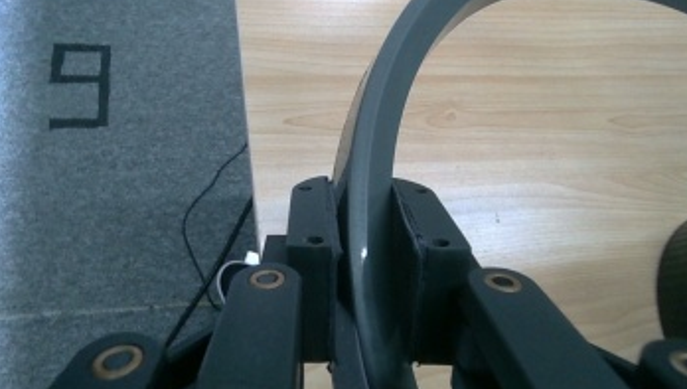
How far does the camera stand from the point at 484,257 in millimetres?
320

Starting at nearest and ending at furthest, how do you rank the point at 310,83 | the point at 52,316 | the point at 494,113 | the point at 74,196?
the point at 310,83, the point at 494,113, the point at 52,316, the point at 74,196

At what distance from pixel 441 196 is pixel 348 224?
24.9cm

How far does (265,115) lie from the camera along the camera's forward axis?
315mm

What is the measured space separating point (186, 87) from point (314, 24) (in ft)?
2.393

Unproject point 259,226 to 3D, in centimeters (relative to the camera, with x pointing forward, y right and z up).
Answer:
(28.8, -5.7, -2.1)

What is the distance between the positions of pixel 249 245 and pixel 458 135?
64.4cm

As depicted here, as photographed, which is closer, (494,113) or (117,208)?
(494,113)

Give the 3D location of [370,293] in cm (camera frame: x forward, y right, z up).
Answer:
(8.5, 0.5, -1.9)

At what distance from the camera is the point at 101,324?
30.86 inches

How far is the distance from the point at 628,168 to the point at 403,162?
8.14 inches

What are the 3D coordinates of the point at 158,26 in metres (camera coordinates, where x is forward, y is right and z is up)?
(1.024, -0.451, 0.410)

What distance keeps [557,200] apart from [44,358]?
34.09 inches

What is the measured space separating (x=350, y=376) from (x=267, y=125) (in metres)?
0.254

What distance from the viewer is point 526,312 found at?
2.59 inches

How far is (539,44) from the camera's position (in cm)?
40.6

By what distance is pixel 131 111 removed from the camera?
93.6cm

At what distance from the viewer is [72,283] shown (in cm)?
79.4

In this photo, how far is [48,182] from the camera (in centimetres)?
84.5

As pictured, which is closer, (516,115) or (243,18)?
(243,18)

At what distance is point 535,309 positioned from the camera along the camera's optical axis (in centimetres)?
6.7

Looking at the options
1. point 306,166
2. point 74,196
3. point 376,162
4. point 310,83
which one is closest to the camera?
point 376,162
